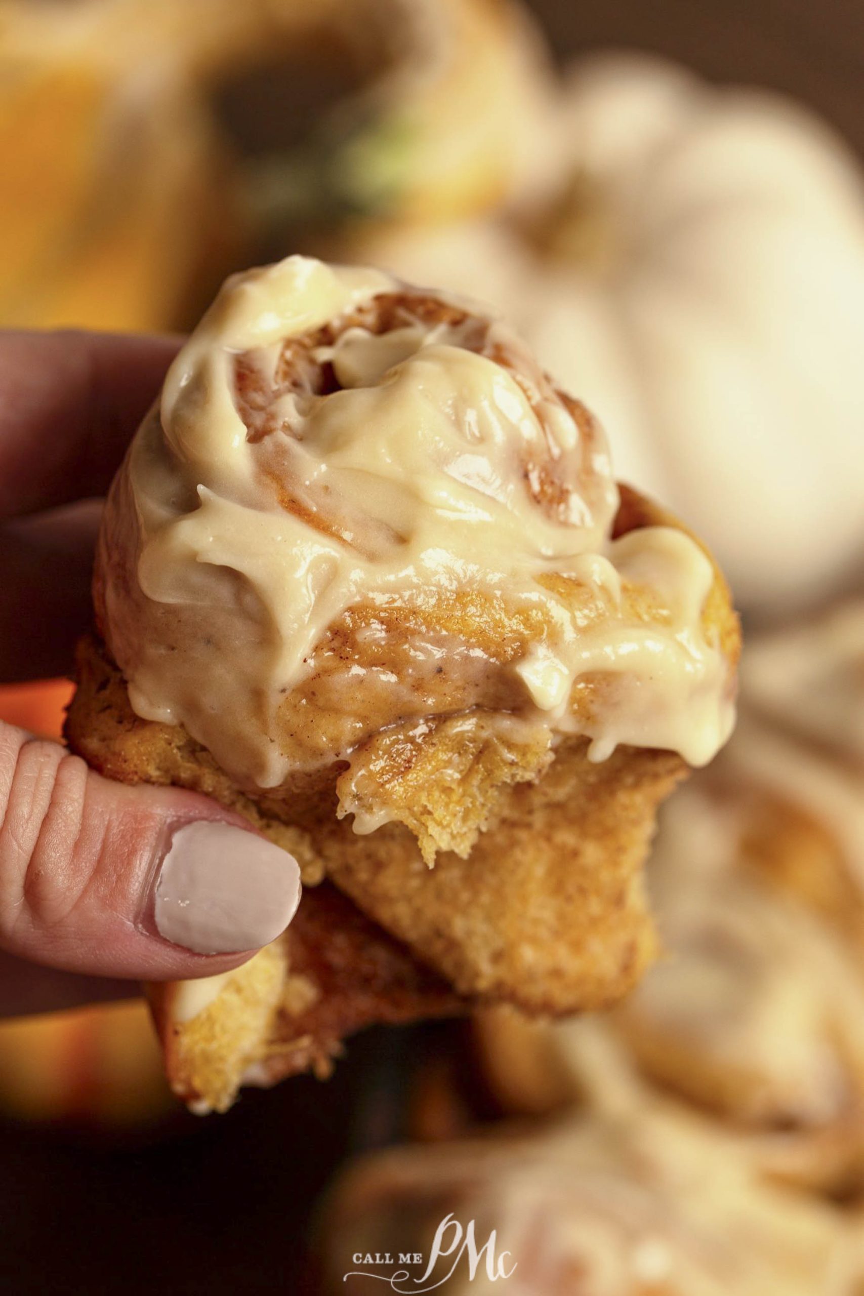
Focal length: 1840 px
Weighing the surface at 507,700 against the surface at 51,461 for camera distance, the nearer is the surface at 507,700.
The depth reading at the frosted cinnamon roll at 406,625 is 15.4 centimetres.
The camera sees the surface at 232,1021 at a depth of 17.9 centimetres.
